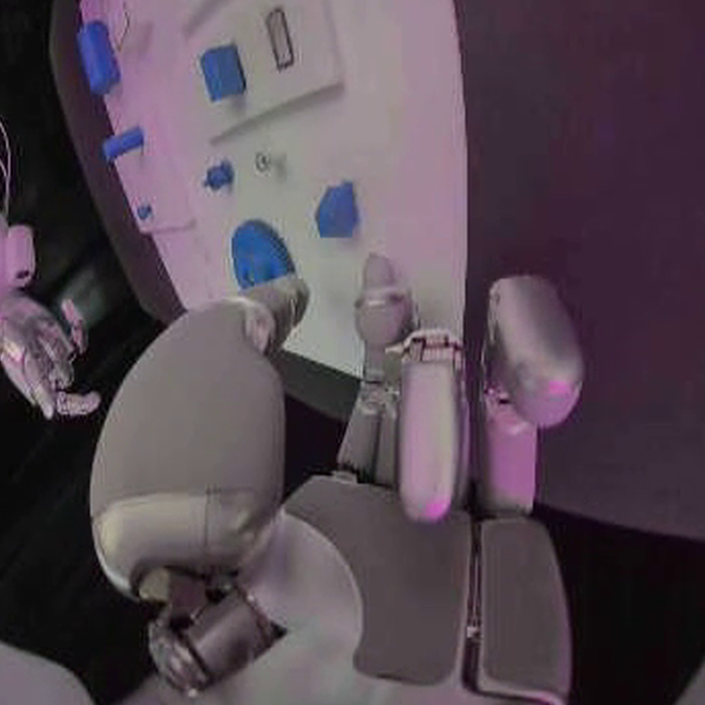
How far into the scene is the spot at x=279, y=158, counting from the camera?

Around 142 mm.

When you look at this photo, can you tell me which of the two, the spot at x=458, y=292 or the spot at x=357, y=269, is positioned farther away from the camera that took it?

The spot at x=357, y=269.

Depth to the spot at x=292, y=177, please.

Around 145 mm.

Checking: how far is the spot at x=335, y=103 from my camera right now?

Around 108 mm.

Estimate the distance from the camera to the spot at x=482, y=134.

Around 89 mm.

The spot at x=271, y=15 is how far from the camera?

Around 86 mm.

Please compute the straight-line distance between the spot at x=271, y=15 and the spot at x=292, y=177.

Around 74 mm.

